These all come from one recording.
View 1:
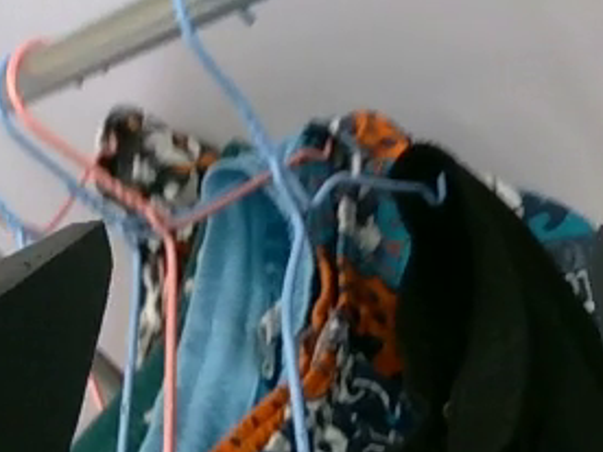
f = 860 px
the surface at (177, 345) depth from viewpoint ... 451 mm
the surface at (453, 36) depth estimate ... 703 mm
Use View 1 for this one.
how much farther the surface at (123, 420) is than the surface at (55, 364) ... 298 mm
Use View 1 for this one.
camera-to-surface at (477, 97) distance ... 736 mm
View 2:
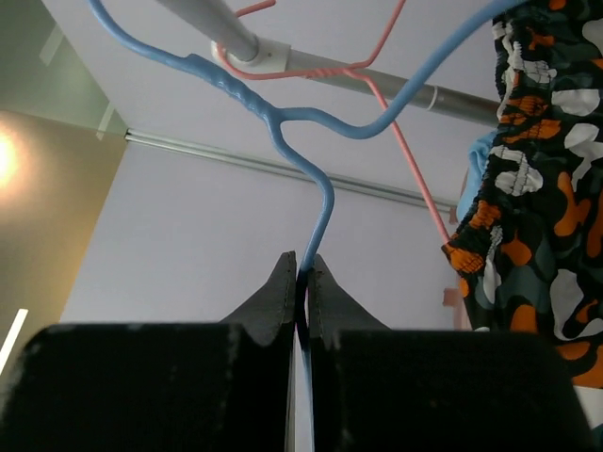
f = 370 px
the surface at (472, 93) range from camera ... 582 mm
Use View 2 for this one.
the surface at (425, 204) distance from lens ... 950 mm
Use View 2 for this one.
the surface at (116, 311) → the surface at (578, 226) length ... 887 mm
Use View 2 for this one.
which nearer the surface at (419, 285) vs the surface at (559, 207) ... the surface at (559, 207)
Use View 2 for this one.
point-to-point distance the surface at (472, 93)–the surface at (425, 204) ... 408 mm
